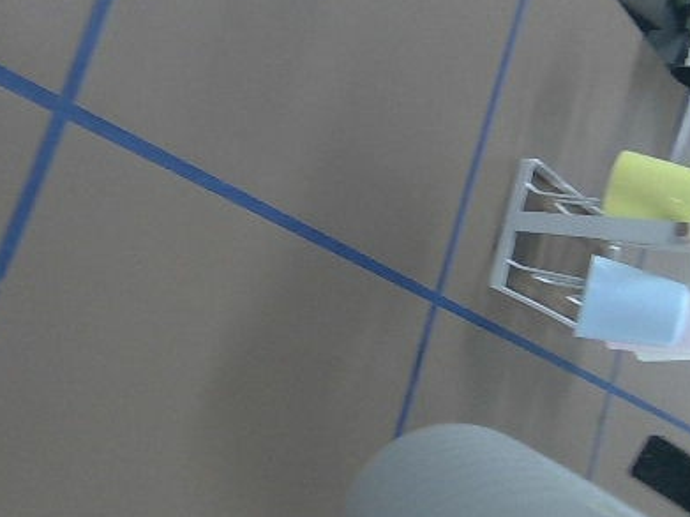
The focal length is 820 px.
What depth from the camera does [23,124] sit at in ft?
1.37

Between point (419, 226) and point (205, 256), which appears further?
point (419, 226)

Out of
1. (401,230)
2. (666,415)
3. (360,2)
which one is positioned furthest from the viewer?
(666,415)

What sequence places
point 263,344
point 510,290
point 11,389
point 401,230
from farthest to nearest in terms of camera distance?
point 510,290
point 401,230
point 263,344
point 11,389

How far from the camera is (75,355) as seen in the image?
45.2cm

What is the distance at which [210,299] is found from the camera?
1.693 ft

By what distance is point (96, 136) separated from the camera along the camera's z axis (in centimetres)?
44.9

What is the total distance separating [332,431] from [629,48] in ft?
1.77

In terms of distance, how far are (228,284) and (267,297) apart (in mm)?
34

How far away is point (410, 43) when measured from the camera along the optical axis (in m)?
0.63

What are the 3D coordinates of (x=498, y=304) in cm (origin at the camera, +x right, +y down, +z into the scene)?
(13.6, 4.1, 74.5)

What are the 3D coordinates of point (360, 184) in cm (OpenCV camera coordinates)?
(1.2, -5.5, 60.5)

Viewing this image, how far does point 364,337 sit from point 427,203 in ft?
0.40

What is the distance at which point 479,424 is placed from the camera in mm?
739

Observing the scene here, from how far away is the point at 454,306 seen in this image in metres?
0.70

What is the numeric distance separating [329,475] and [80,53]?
0.35 meters

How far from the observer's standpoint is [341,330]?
604 mm

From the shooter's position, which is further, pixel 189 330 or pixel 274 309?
pixel 274 309

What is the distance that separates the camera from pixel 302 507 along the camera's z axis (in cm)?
59.2

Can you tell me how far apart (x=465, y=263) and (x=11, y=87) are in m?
0.41

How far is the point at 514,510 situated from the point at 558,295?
0.68 m

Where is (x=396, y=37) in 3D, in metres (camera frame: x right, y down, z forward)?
(0.039, -0.167, 0.620)

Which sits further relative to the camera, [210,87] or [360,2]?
[360,2]
